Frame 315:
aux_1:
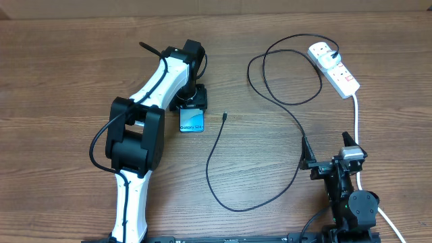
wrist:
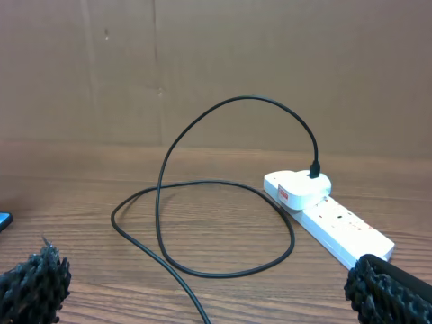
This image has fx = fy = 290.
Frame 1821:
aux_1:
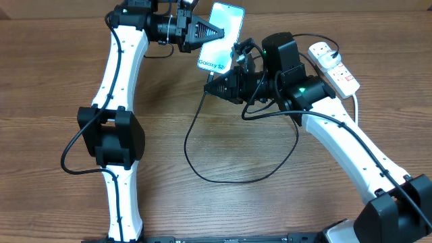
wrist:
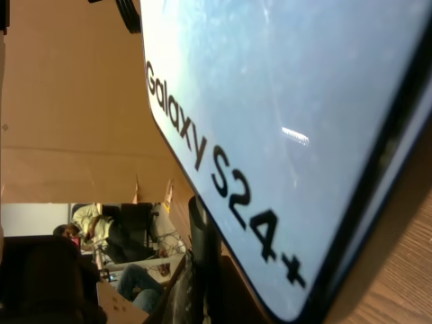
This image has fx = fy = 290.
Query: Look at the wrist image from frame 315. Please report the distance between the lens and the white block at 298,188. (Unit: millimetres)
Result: 381 millimeters
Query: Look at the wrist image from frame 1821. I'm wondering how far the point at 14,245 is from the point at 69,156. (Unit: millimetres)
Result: 592 millimeters
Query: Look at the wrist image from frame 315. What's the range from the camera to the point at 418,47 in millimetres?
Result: 511 millimeters
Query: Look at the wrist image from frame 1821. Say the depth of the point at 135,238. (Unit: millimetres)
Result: 3853 millimeters
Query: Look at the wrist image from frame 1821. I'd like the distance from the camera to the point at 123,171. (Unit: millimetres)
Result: 855 millimeters
